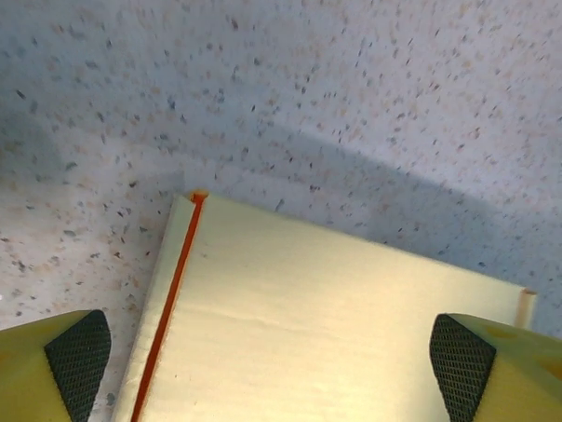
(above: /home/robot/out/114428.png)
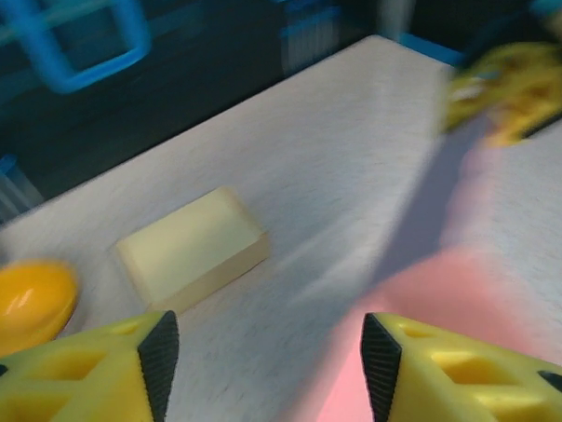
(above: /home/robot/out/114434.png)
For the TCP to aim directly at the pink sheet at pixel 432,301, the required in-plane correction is four centimetres right and zero centimetres up.
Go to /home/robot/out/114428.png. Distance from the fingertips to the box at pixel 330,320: four centimetres.
